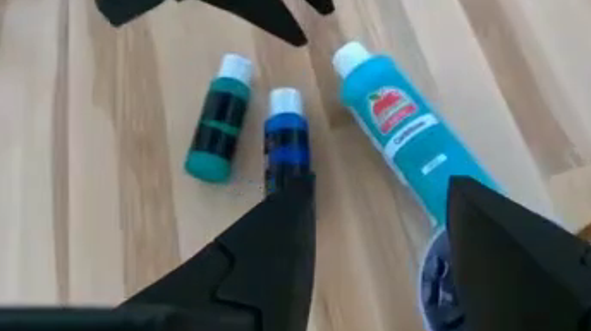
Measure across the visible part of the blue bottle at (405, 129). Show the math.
Physical span ~ 4.5 cm
Opposite edges: (379, 150), (432, 109)
Span in pixels = sqrt((432 - 379)**2 + (150 - 109)**2) = 67 px
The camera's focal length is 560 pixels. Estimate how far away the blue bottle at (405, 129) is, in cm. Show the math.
Distance from the camera = focal length * physical span / span in pixels = 560 * 4.5 / 67 = 37.6 cm
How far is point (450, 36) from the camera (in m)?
0.448
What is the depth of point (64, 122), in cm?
48.8
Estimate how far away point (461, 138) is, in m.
0.407
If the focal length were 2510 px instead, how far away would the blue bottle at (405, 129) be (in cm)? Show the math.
Distance from the camera = focal length * physical span / span in pixels = 2510 * 4.5 / 67 = 168.6 cm
